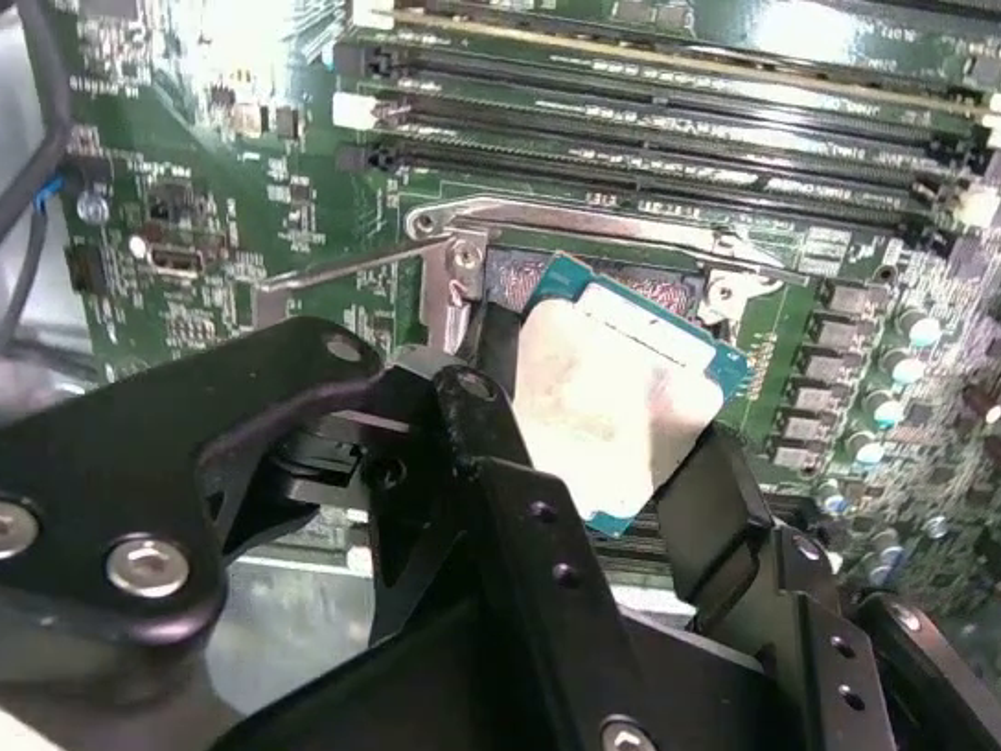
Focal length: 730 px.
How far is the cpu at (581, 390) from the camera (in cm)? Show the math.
Actual size ≈ 4.1 cm
Edges: (518, 353), (687, 453)
Apparent size = √((687 − 518)² + (453 − 353)²) = 196 px
Distance from the camera = focal length × actual size / apparent size = 730 × 4.1 / 196 = 15.3 cm
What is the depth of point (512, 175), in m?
0.18
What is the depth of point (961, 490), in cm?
23.8
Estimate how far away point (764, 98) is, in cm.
17.5
